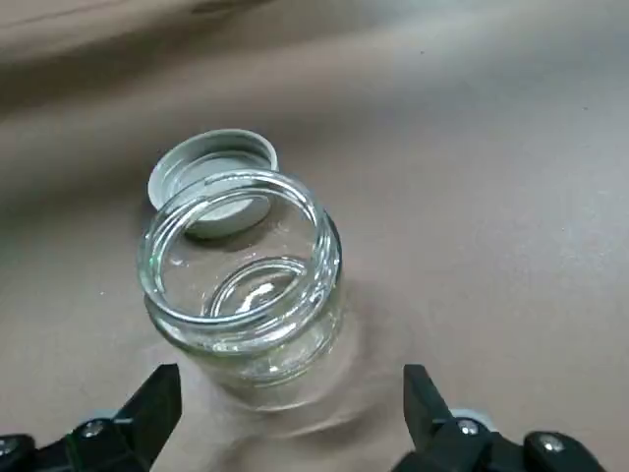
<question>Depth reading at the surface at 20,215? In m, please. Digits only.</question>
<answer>0.275</answer>
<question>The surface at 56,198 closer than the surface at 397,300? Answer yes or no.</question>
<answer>no</answer>
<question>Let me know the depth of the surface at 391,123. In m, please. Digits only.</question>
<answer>0.284</answer>
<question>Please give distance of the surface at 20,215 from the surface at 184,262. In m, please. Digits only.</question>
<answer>0.147</answer>
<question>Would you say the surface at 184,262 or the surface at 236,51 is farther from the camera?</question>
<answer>surface at 236,51</answer>
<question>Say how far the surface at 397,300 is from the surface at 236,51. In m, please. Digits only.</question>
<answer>0.307</answer>
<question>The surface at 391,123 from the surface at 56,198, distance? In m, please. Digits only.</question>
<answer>0.257</answer>
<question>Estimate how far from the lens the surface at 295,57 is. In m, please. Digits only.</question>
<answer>0.358</answer>
